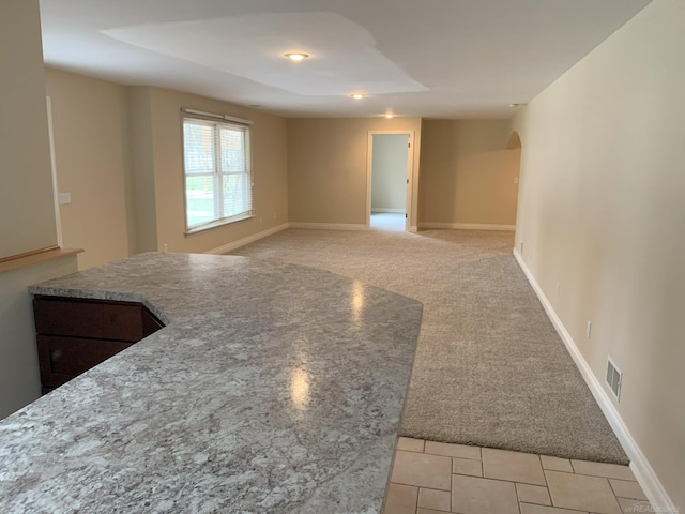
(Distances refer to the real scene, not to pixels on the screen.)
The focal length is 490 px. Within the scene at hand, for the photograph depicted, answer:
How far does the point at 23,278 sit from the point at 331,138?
778 cm

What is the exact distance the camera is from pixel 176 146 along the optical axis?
579 centimetres

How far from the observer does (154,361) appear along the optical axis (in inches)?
50.0

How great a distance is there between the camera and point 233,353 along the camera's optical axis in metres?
1.32

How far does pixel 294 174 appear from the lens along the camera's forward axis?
9664 millimetres

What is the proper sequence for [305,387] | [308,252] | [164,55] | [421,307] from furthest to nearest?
[308,252] > [164,55] > [421,307] > [305,387]

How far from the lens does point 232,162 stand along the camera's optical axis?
290 inches

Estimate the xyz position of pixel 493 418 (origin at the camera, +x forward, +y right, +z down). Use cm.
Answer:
(264, 82, 88)

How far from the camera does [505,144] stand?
905 cm

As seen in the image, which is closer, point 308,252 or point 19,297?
point 19,297

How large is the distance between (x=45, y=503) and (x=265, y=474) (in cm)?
33

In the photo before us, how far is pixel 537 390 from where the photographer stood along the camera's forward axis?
9.74ft

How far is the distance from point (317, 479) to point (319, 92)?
5.37m

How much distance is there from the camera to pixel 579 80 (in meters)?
3.69

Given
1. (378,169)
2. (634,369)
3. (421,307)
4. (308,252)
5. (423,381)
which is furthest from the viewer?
(378,169)

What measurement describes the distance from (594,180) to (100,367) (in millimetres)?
3021

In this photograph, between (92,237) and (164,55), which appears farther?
(92,237)

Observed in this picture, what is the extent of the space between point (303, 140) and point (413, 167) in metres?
2.22

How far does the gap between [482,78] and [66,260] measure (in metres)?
3.84

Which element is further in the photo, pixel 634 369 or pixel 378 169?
pixel 378 169

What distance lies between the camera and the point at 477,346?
3.65 meters

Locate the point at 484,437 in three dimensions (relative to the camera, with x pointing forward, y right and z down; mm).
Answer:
(2469, 722, 918)

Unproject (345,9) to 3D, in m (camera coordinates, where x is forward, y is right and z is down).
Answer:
(2.53, 0.01, -1.29)
